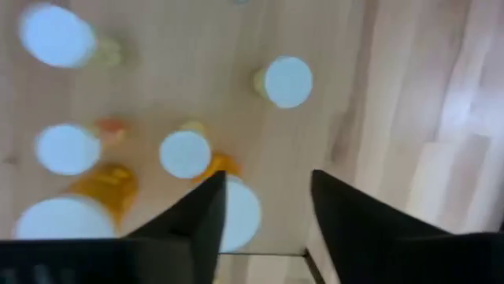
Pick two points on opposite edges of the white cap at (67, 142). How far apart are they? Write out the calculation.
True span ≈ 2.6 cm
Edges: (67, 124), (67, 174)
Span in the image = 174 - 124 = 50 px
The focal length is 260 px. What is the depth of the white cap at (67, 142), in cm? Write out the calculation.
Distance from the camera = focal length * true span / span in the image = 260 * 2.6 / 50 = 13.5 cm
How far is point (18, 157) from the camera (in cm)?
22.2
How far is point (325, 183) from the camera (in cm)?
9.5
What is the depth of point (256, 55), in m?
0.189
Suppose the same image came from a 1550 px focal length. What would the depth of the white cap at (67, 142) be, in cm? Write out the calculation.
Distance from the camera = focal length * true span / span in the image = 1550 * 2.6 / 50 = 80.6 cm
